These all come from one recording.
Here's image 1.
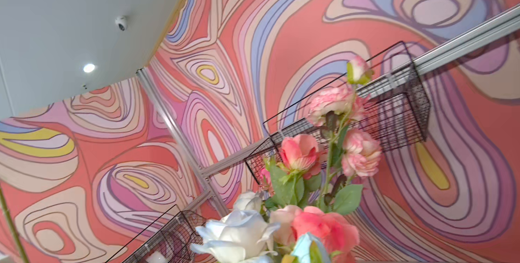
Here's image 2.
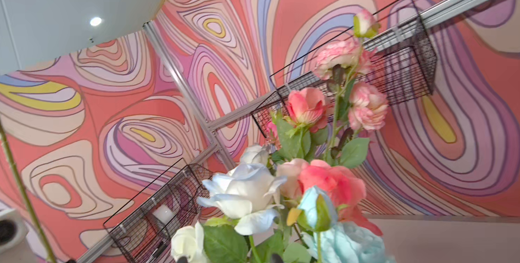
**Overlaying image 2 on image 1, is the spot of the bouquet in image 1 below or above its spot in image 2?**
below

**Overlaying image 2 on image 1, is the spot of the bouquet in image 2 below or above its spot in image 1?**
above

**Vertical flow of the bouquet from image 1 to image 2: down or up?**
up

